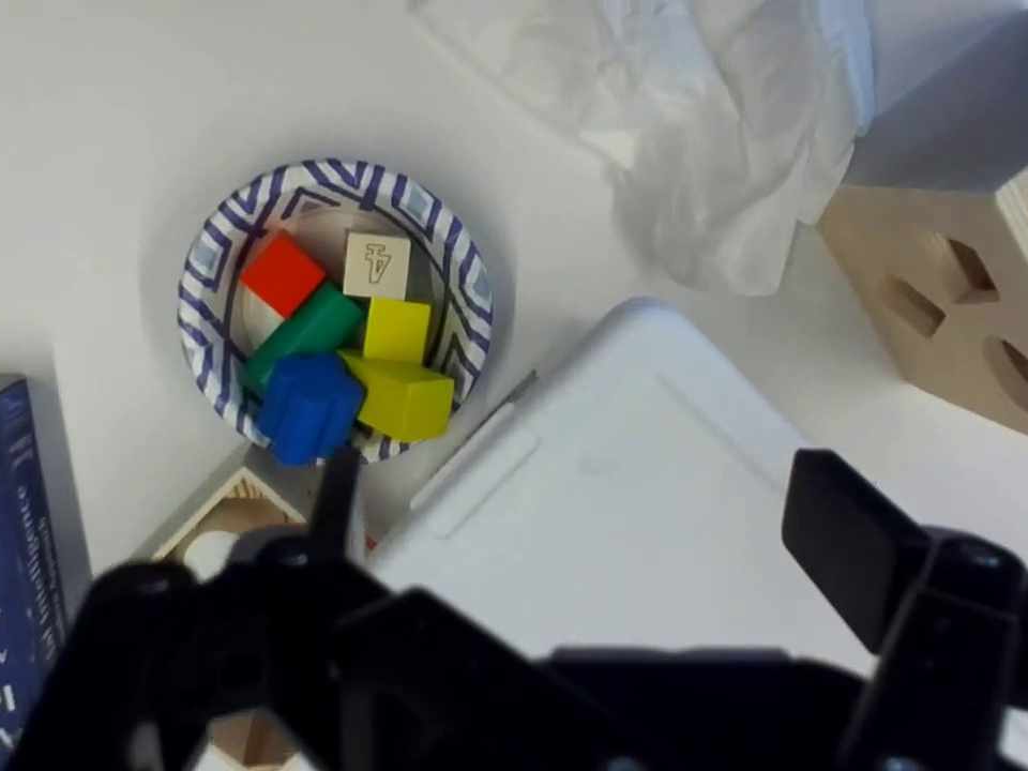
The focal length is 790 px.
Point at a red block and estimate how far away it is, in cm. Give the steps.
Position in the image: (283, 272)
Edges: (257, 254), (307, 298)
Size in the image = sqrt((307 - 257)^2 + (298 - 254)^2) = 67 px
True size ≈ 3.4 cm
Distance from the camera = focal length * true size / size in the image = 790 * 3.4 / 67 = 40.1 cm
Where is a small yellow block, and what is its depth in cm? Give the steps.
Position in the image: (397, 331)
Edges: (392, 361), (400, 300)
Size in the image = sqrt((400 - 392)^2 + (361 - 300)^2) = 62 px
True size ≈ 3.2 cm
Distance from the camera = focal length * true size / size in the image = 790 * 3.2 / 62 = 40.8 cm
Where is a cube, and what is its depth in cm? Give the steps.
Position in the image: (377, 263)
Edges: (345, 263), (409, 269)
Size in the image = sqrt((409 - 345)^2 + (269 - 263)^2) = 64 px
True size ≈ 3.3 cm
Distance from the camera = focal length * true size / size in the image = 790 * 3.3 / 64 = 40.7 cm
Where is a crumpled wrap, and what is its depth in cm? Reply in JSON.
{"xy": [709, 151], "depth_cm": 38.8}
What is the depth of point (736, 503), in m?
0.330
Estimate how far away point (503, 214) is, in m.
0.417
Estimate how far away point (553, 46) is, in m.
0.380
